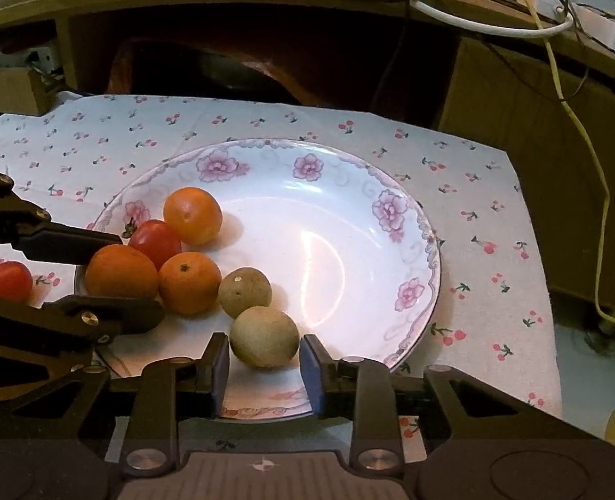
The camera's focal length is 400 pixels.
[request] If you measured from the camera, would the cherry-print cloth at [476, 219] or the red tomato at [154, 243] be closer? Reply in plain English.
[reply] the red tomato
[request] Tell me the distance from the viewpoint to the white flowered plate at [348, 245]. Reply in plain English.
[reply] It's 0.219 m away.
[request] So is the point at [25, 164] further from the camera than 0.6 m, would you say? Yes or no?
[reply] No.
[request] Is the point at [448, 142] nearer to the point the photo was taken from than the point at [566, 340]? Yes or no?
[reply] Yes.
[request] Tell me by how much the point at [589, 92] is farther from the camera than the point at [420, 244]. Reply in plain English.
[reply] It's 0.060 m deeper.
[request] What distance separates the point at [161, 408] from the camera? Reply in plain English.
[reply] Looks like 0.071 m.
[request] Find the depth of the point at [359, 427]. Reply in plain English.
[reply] Maybe 0.068 m.
